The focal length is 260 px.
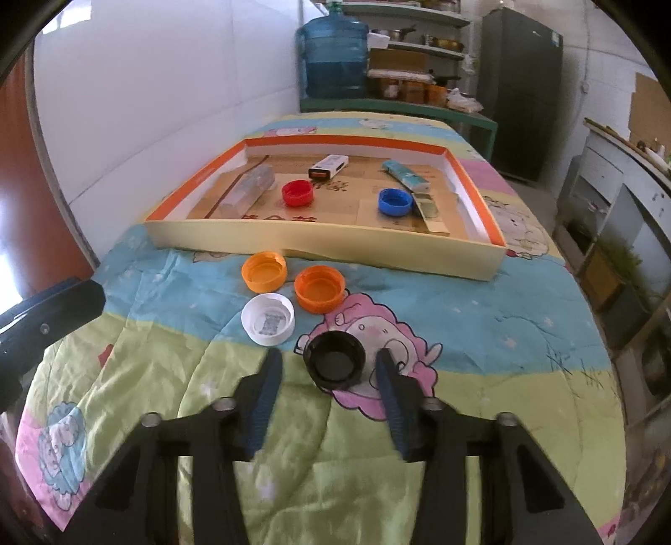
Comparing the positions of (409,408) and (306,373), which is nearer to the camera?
(409,408)

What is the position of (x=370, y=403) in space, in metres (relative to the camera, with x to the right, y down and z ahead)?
(0.020, 0.058, 0.118)

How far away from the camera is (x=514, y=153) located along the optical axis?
4.777 feet

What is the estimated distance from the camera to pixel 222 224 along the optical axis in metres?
0.17

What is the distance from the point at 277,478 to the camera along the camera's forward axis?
9.3cm

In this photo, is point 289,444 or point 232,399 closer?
point 232,399

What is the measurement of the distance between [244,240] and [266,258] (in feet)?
0.08

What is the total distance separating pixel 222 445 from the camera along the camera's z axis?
0.06m

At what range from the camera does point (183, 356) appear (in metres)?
0.14

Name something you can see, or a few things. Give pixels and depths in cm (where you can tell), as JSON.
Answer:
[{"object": "dark fridge", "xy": [520, 84]}, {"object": "floor", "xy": [534, 198], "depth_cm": 143.9}, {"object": "white cap", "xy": [269, 320], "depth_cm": 15.0}, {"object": "light orange cap", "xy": [265, 271], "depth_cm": 17.5}, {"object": "cardboard tray", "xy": [327, 247], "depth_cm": 17.6}, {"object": "red cap", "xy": [298, 193], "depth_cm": 24.5}]

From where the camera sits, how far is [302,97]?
0.85 meters

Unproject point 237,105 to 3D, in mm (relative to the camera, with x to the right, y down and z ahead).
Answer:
(-206, -399, 441)

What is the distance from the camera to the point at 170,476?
0.05m

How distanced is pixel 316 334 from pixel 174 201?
0.21 metres

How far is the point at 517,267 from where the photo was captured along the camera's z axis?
0.594ft

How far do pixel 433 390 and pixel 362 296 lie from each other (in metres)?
0.07

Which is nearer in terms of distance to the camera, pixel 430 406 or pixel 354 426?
pixel 430 406

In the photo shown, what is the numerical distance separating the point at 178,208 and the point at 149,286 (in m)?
0.10
